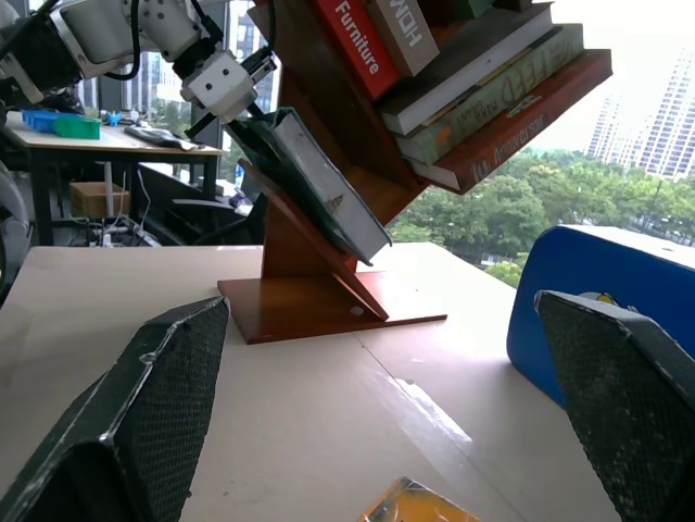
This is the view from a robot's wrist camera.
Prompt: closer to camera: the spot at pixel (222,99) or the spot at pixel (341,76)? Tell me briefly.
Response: The spot at pixel (222,99).

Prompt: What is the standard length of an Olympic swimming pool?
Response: An Olympic swimming pool is 50 metres long.

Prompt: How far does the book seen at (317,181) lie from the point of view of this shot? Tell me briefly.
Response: 0.386 m, roughly.

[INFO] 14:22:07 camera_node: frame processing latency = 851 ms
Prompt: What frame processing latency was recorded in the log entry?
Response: 851 ms

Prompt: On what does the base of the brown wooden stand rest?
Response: The base of the stand rests on the pale tabletop.

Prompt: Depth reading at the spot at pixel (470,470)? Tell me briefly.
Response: Looks like 0.343 m.

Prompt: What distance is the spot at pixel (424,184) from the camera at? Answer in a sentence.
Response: It's 0.504 m away.

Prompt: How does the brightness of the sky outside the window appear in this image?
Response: Overexposed and nearly white.

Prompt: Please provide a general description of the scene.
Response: A robotic arm reaches towards a tilted wooden bookshelf holding several volumes in an indoor workspace. Two dark gripper fingers frame the foreground, and a blue object is visible at the right. Large windows behind reveal trees and tall buildings.

